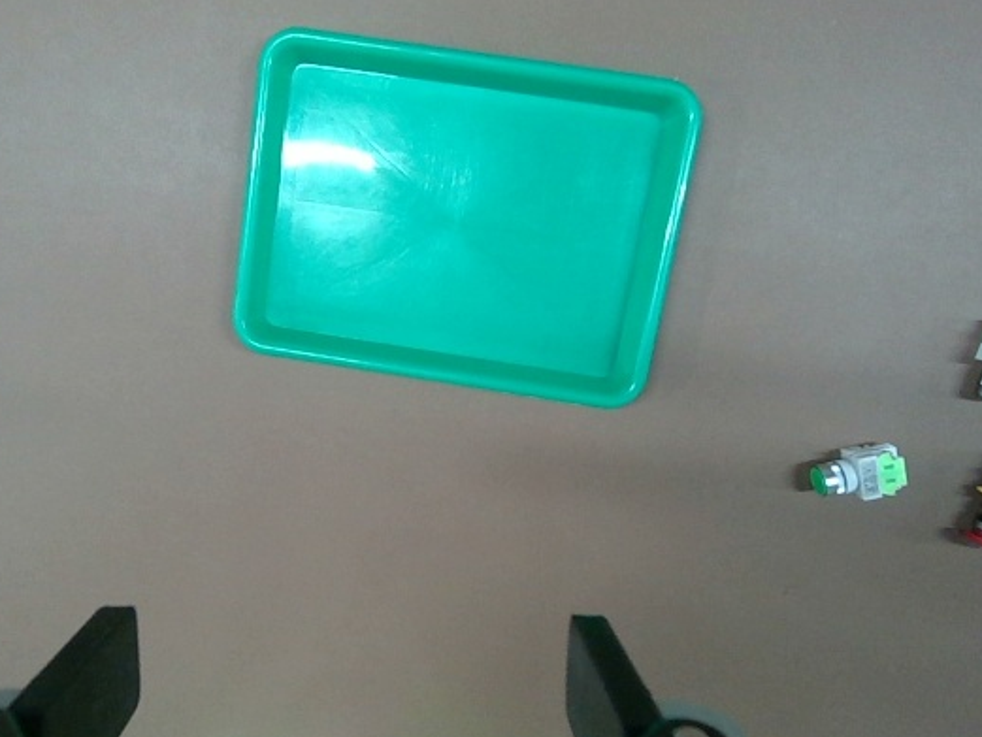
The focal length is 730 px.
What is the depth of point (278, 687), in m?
0.69
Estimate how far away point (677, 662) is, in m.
0.66
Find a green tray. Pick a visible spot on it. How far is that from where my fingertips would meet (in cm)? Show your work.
Where the fingertips would meet: at (354, 657), depth ~ 16.4 cm
Green tray: at (464, 212), depth ~ 59.3 cm
Ahead = object depth - fingertip depth = 59.3 - 16.4 = 42.9 cm
Right of the fingertips ~ 6.3 cm
Down from the fingertips ~ -20.0 cm
Total distance = sqrt(ahead**2 + right**2 + down**2) = sqrt(42.9**2 + 6.3**2 + (-20.0)**2) = 47.8 cm
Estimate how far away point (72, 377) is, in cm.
64.5
